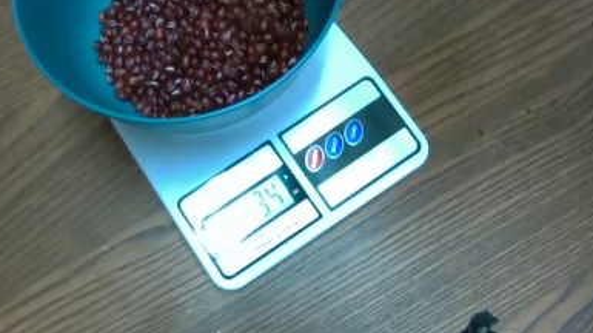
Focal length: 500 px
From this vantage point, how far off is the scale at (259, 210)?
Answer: Estimated at 29.6 centimetres.
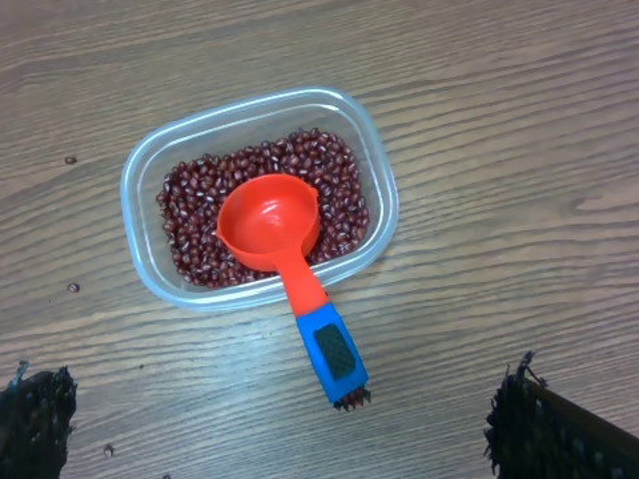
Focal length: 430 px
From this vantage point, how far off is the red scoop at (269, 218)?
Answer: Estimated at 29.1 centimetres.
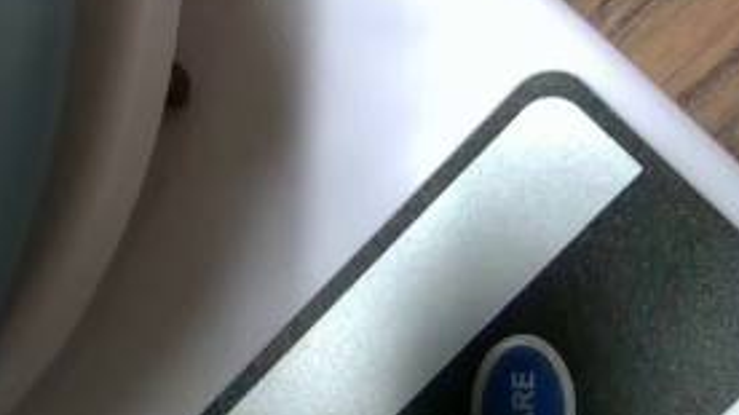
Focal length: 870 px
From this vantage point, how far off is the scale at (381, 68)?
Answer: Estimated at 9.7 centimetres.
